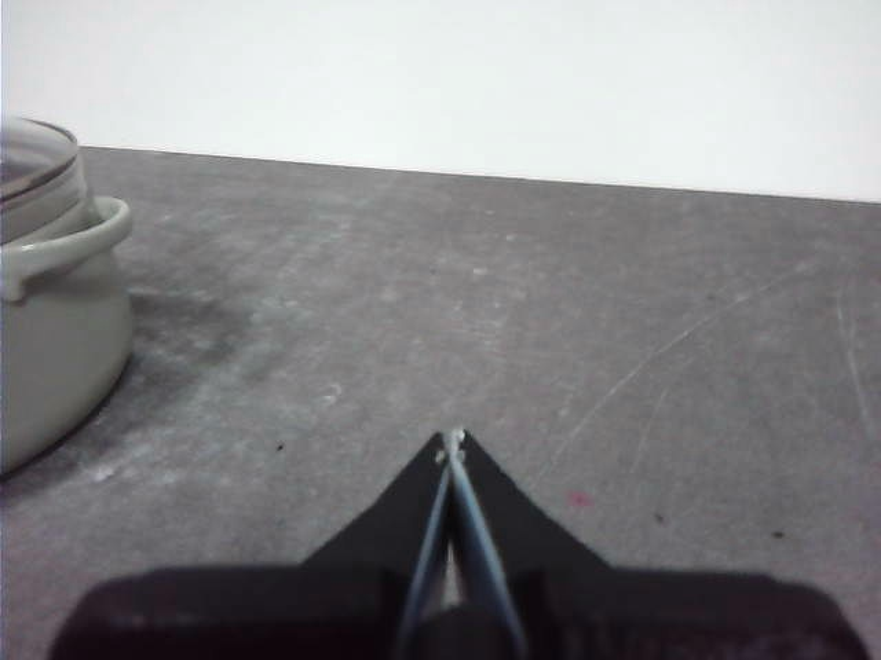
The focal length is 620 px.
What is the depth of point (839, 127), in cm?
66.9
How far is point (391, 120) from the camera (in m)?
0.770
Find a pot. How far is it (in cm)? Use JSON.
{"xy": [62, 289], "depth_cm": 29.5}
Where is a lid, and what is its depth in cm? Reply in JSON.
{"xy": [37, 150], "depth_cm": 35.0}
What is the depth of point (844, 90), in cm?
65.1
